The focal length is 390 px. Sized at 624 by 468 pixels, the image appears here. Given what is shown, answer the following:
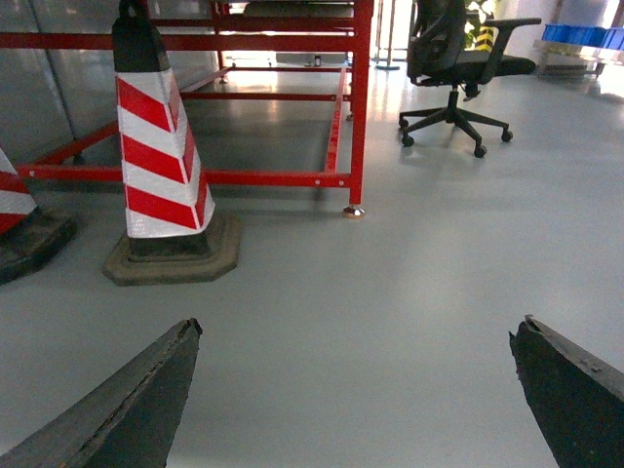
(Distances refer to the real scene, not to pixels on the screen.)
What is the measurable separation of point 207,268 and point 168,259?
0.12 m

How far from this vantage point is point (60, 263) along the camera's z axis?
113.7 centimetres

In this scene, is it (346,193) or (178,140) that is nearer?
(178,140)

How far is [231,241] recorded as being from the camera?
1185mm

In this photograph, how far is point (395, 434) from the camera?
0.71 meters

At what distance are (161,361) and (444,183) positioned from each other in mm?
1675

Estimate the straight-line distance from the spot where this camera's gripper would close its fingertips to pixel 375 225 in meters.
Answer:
1.24

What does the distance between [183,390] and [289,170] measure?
1.71 m

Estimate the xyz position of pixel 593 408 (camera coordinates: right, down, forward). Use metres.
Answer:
(0.052, 0.031, 0.073)

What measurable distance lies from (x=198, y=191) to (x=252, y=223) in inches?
11.02

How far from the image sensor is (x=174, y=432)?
0.09 metres

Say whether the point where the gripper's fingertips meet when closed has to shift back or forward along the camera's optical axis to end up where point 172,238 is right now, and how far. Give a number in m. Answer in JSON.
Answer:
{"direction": "forward", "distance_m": 0.971}

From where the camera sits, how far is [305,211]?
4.651 feet

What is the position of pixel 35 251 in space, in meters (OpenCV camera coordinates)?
(-0.791, 0.023, 1.090)

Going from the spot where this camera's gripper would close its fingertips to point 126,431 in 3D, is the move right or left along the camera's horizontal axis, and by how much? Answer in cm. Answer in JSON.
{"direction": "left", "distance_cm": 4.5}

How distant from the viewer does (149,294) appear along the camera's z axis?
1017mm

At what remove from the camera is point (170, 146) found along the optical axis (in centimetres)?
97.7

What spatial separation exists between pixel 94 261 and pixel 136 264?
177mm

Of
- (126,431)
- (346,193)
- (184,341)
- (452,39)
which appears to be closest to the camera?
(126,431)

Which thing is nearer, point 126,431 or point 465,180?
point 126,431

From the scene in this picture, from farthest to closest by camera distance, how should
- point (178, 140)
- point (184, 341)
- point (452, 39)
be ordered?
point (452, 39)
point (178, 140)
point (184, 341)

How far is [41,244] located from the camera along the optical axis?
1.12 m

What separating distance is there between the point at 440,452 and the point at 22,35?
5.014 ft

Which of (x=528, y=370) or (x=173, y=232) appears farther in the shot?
(x=173, y=232)

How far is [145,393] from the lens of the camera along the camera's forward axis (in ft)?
0.26

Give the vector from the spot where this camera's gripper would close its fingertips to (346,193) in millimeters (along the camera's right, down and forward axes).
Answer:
(102, -217, 1444)

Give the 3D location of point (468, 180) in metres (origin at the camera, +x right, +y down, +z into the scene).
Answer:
(0.642, -0.266, 1.671)
